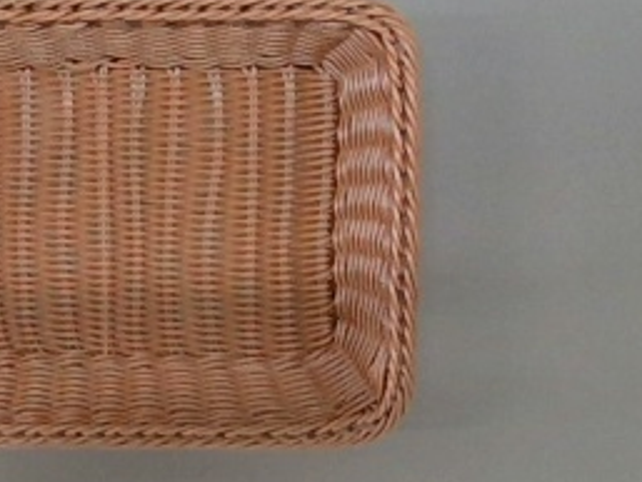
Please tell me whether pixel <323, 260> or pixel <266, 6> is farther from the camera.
Pixel <323, 260>
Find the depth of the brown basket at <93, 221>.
0.562 m
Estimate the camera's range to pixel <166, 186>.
0.563 m
